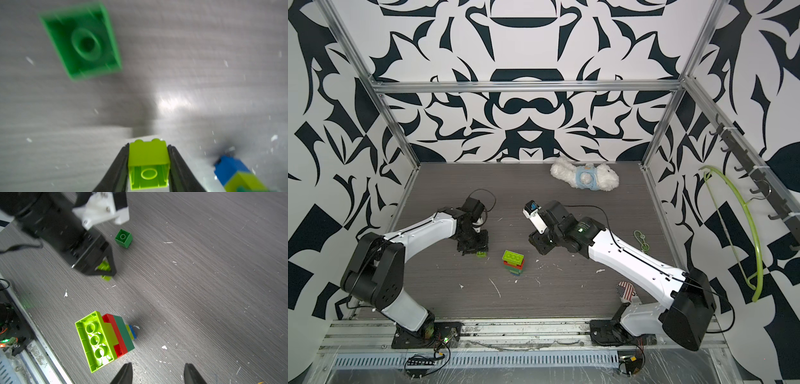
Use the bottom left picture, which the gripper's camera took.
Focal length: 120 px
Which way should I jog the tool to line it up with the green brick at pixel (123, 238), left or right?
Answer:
I'd say left.
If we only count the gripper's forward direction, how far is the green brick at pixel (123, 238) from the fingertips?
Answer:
Looks like 0.271m.
